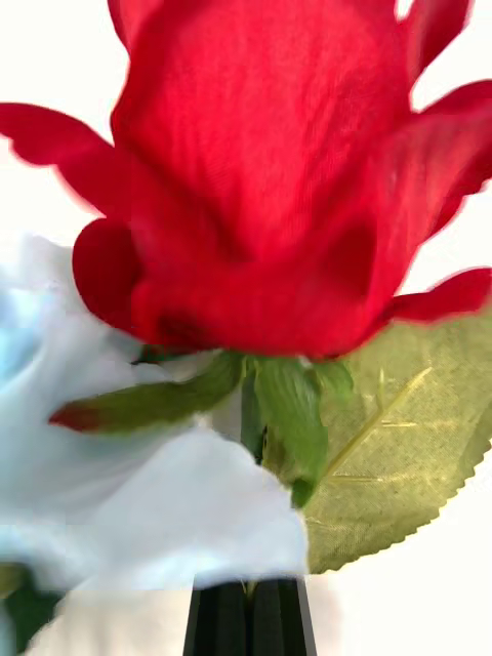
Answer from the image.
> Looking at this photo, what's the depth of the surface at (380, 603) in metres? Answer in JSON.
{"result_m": 0.125}
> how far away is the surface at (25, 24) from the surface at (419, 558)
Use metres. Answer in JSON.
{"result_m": 0.197}
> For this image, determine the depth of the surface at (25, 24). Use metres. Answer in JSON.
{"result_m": 0.114}
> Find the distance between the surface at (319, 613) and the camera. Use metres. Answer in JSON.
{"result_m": 0.126}
